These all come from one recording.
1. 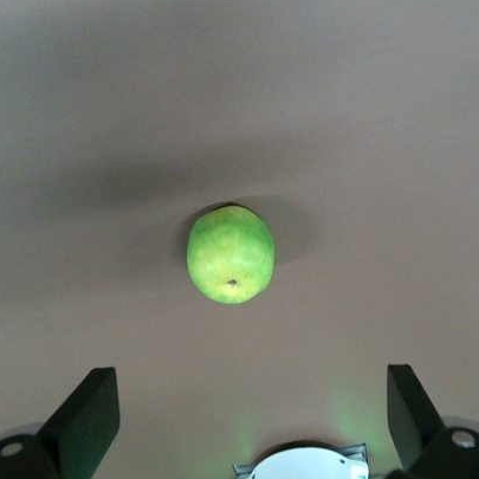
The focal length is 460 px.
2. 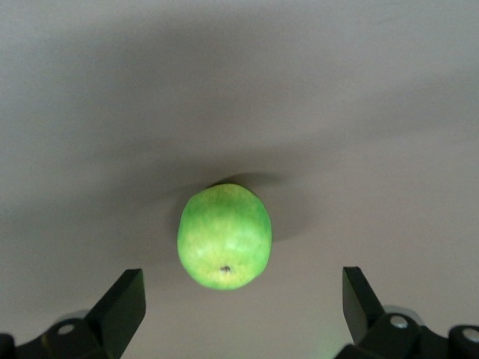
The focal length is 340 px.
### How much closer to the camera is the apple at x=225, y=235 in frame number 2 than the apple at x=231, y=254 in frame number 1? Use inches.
4.9 in.

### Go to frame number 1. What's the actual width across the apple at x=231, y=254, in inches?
3.1 in.

